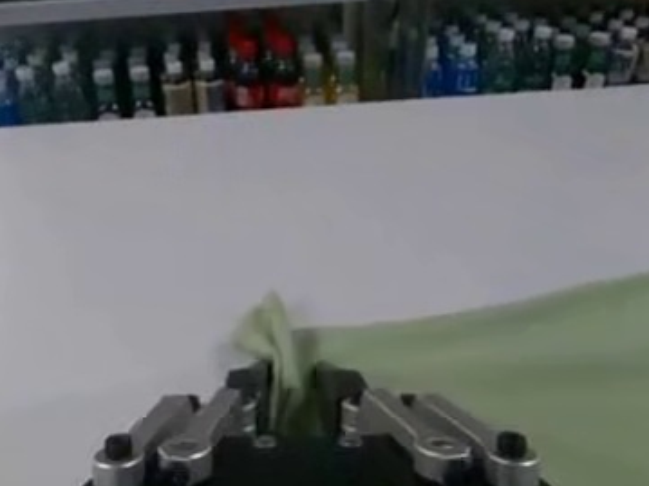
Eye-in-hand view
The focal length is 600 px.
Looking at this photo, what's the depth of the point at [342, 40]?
Around 130.9 centimeters.
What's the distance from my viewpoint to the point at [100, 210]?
Around 33.5 centimeters.
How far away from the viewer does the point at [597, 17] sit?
Around 144.9 centimeters.
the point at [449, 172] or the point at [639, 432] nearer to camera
The point at [639, 432].
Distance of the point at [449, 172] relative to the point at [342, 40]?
Around 100.7 centimeters.
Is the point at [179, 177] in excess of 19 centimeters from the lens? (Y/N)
Y.
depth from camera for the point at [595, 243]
Around 32.8 centimeters.
